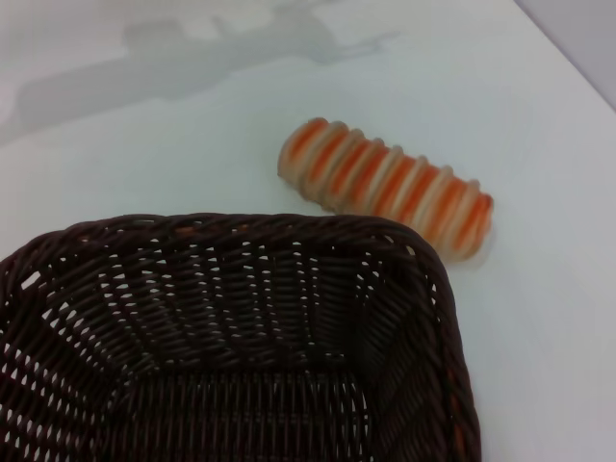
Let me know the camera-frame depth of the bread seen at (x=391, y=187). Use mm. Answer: 352 millimetres
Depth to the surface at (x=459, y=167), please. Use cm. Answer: 41.9 centimetres
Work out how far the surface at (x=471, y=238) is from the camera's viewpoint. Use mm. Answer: 345 millimetres
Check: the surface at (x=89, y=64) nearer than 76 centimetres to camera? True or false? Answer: true
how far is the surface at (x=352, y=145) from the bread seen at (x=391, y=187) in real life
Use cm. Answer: 3.9 centimetres
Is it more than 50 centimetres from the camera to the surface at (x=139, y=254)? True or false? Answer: false
